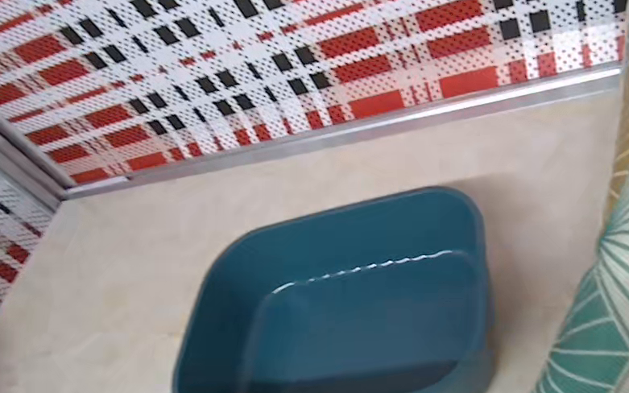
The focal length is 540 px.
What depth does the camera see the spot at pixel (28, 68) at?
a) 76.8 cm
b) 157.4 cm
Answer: a)
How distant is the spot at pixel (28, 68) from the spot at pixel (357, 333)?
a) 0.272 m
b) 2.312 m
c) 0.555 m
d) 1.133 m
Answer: c)
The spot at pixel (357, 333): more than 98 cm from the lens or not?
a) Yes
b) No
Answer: b)
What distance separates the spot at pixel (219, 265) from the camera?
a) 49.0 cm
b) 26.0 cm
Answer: a)
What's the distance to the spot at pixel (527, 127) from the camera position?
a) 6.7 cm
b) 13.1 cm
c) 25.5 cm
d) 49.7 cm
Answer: d)
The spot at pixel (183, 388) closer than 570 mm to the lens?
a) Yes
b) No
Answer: a)
